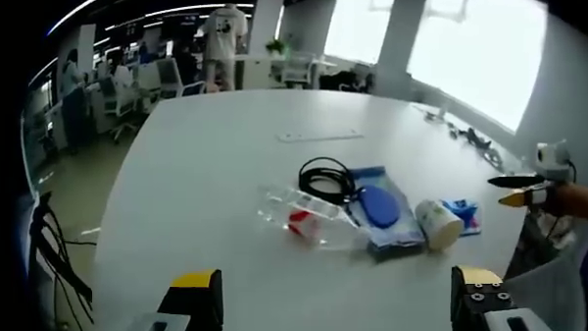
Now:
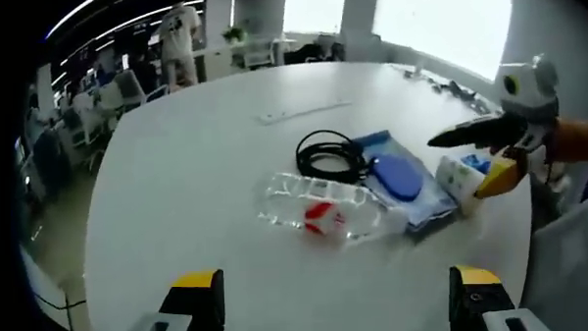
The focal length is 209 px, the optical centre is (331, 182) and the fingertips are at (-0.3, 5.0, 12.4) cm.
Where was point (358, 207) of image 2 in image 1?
[330, 221]
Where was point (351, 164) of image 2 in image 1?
[343, 189]
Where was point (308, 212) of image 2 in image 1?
[291, 217]
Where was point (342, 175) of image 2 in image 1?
[332, 196]
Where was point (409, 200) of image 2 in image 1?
[383, 227]
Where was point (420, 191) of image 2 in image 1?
[396, 221]
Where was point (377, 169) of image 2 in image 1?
[363, 197]
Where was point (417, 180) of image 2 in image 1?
[395, 212]
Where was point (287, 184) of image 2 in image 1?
[282, 193]
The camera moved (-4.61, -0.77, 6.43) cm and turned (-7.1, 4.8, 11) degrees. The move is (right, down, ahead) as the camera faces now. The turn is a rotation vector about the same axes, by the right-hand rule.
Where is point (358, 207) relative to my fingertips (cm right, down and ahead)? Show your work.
Match in image 1: (330, 221)
Lens distortion: small
With the camera's turn undone = (330, 221) rotated by (7.1, -4.8, -11) degrees = (318, 196)
Disparity in x = 318 − 358 = -40 px
Pixels from centre = 318 − 331 = -13 px
Depth = (focal length × move right − pixels from centre × move ahead) / disparity = (209 × (-4.61) − (-13) × 6.43) / (-40) = (-963.49 − (-83.59)) / (-40) = -879.9 / (-40) = 22.0 cm
Right of the camera = (x − centre x) × depth / focal length = (358 − 331) × 22.0 / 209 = 2.8 cm
Down from the camera = (y − centre y) × depth / focal length = (207 − 182) × 22.0 / 209 = 2.6 cm
From the fingertips = (right, down, depth) − fingertips = (2.8, 2.6, 22.0) − (-0.3, 5.0, 12.4) = (3.1, -2.4, 9.6) cm
Would closing now pinch that exact spot? no
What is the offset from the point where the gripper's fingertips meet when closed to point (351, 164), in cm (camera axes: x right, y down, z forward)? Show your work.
Match in image 1: (343, 189)
Lens distortion: small
With the camera's turn undone = (343, 189) rotated by (7.1, -4.8, -11) degrees = (324, 162)
Disparity in x = 324 − 351 = -27 px
Pixels from centre = 324 − 331 = -7 px
Depth = (focal length × move right − pixels from centre × move ahead) / disparity = (209 × (-4.61) − (-7) × 6.43) / (-27) = (-963.49 − (-45.01)) / (-27) = -918.48 / (-27) = 34.0 cm
Right of the camera = (x − centre x) × depth / focal length = (351 − 331) × 34.0 / 209 = 3.3 cm
Down from the camera = (y − centre y) × depth / focal length = (164 − 182) × 34.0 / 209 = -2.9 cm
From the fingertips = (right, down, depth) − fingertips = (3.3, -2.9, 34.0) − (-0.3, 5.0, 12.4) = (3.6, -7.9, 21.6) cm
Would closing now pinch that exact spot? no
